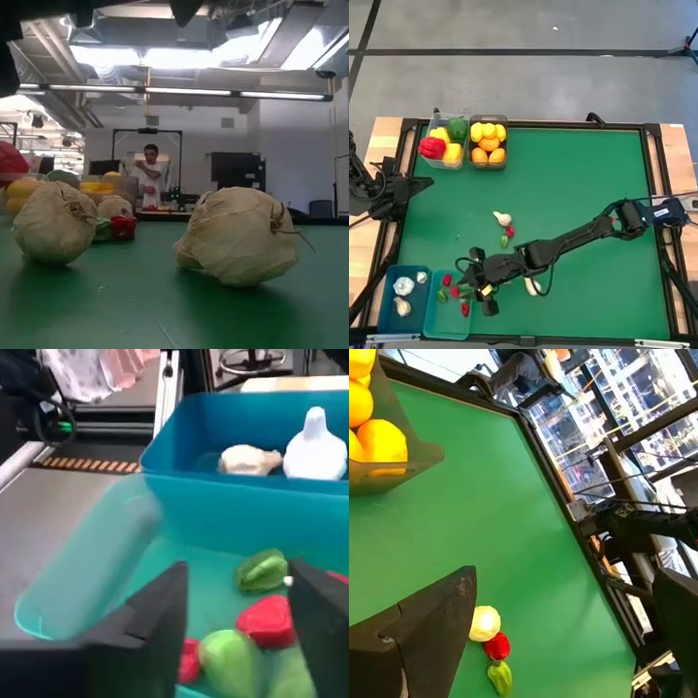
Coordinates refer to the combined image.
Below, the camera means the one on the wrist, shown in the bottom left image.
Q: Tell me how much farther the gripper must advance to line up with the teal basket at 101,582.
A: Looks like 9.4 cm.
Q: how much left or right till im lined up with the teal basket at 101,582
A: Approximately 8.1 cm left.
